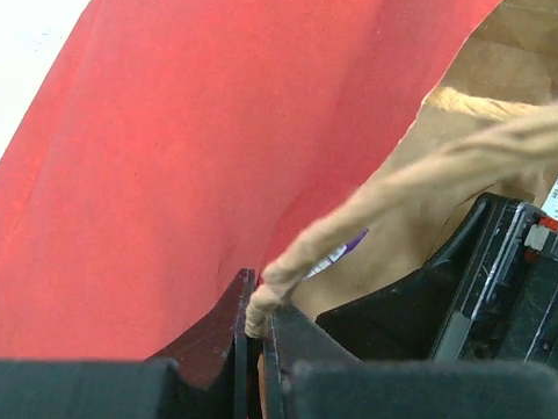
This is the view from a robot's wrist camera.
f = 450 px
how about the point at column 395, row 283, is it farther than 40 cm from the camera
Write 1 for yes and 0 for no. Answer: 0
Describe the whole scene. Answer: A red paper bag with a plain brown interior fills most of the view, and its beige twisted cord handle crosses in front of the opening. A black object with grey and red details is visible at the right, along with a small glimpse of something white and purple. Dark gripper fingers are at the bottom, and a pale surface shows in the upper left corner.
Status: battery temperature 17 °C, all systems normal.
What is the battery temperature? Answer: 17 °C
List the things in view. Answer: A red paper bag, a beige cord handle, a black object with grey and red details, a bit of something white and purple, dark gripper fingers and a pale background surface.
Please tell me the depth of the point at column 78, row 88 as seen from the camera. Answer in a sentence. Answer: The camera sees the point at column 78, row 88 at a depth of 22.6 cm.
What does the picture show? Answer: It shows a close-up of a red paper bag with a brown inside and a twisted cord handle, with dark gripper fingers at the bottom edge.
So how far away from us is the point at column 519, row 258 in this picture? Answer in a sentence. Answer: The z-distance from the camera to the point at column 519, row 258 is 17.9 cm.
